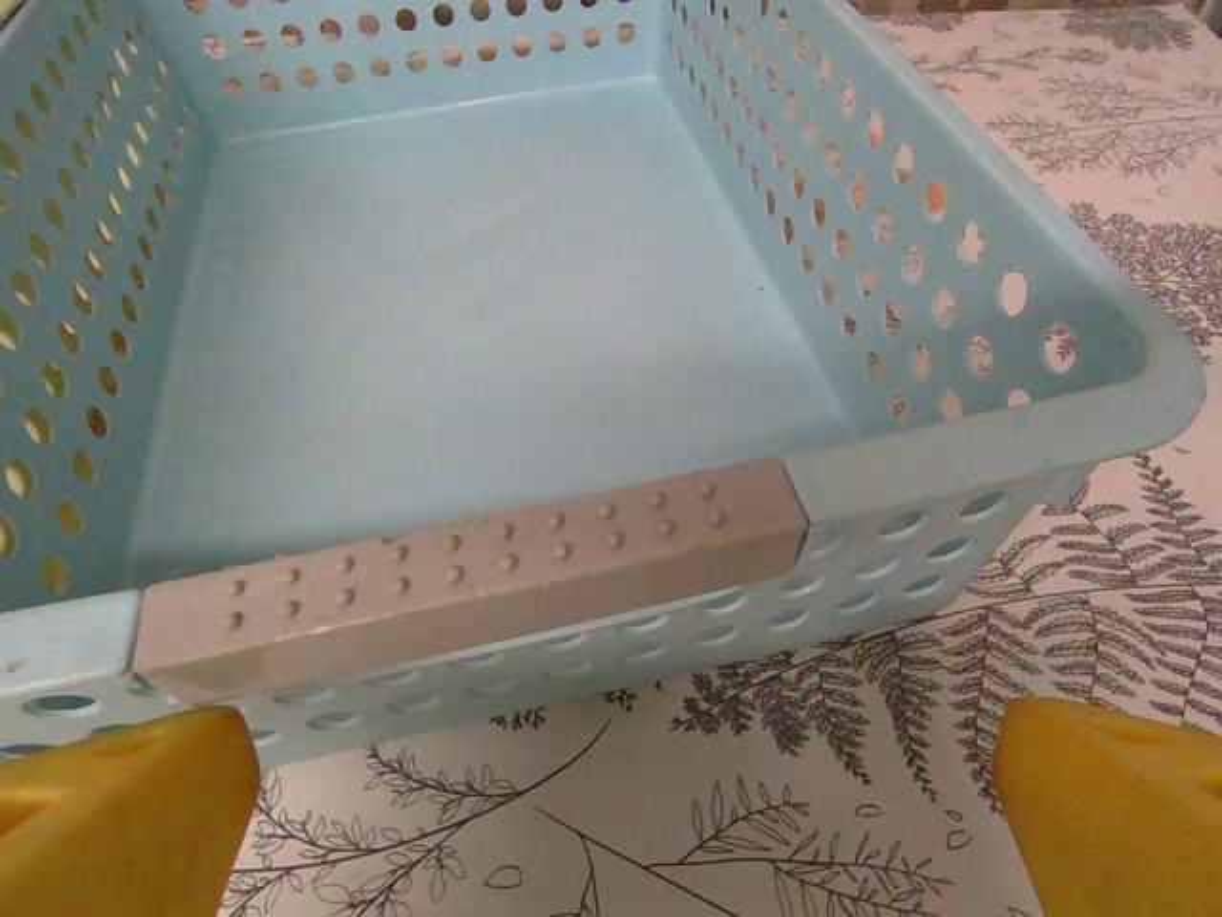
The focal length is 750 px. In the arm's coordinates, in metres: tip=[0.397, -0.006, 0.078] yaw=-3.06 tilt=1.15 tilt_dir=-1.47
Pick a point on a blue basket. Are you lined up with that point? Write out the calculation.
Blue basket: pixel (480, 365)
Where the gripper would land if lowered straight down: (636, 861)
Gap right in the picture ≈ -0.042 m
Gap up in the picture ≈ 0.134 m
Picture right, in the arm's axes = (cos(yaw), sin(yaw)) = (cos(-3.06), sin(-3.06)) = (-0.997, -0.082)
Picture up, in the arm's axes = (-sin(yaw), cos(yaw)) = (0.082, -0.997)
Move = gap right * picture right + gap up * picture up = -0.042 * (-0.997, -0.082) + 0.134 * (0.082, -0.997) = (0.053, -0.130) m
Goal = tip + move = (0.397, -0.006) + (0.053, -0.130) = (0.450, -0.136) m
Distance to move = sqrt(0.053^2 + (-0.130)^2) = 0.140 m
Lined up (within 0.02 m)? 0.140 >= 0.02, so no
